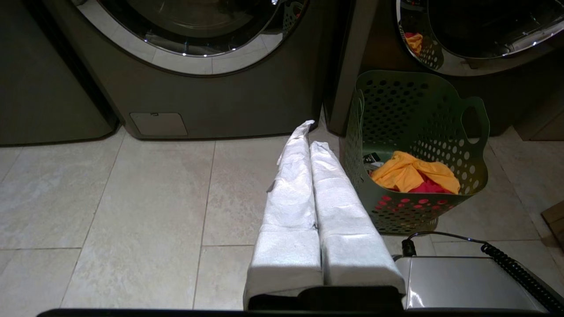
How far is the spot at pixel [513, 283] located from the spot at pixel [558, 232] (mm)? Use a full sentence.
Answer:
The direct distance between the spot at pixel [513, 283] and the spot at pixel [558, 232] works out to 450 millimeters.
Does the spot at pixel [513, 283] lie farther from the camera than the spot at pixel [226, 258]?
Answer:
no
In three-dimensional space, how far apart are the spot at pixel [226, 258] and the spot at pixel [410, 26] (mm)? Use a full sentence.
Answer:
Going straight from the spot at pixel [226, 258] to the spot at pixel [410, 26] covers 735 millimeters.
Work out how far the spot at pixel [462, 219] is from the spot at pixel [240, 235]. Give it in mm. Use a full sentence.
Answer:
Taking depth into account, the spot at pixel [462, 219] and the spot at pixel [240, 235] are 657 millimeters apart.
For this image, determine the depth of the spot at pixel [558, 232]. Give it in mm. Use a full sentence.
Answer:
The camera is separated from the spot at pixel [558, 232] by 797 millimeters.
How much more depth does the spot at pixel [462, 219] have than the spot at pixel [410, 26] (mm)? Use a full sentence.
Answer:
In this image, the spot at pixel [462, 219] is behind the spot at pixel [410, 26] by roughly 180 millimeters.
For this image, is the spot at pixel [240, 235] less than 400 millimeters away from the camera?
Answer:
no
Is the spot at pixel [107, 224] out past 2000 millimeters from the camera?
Answer:
no
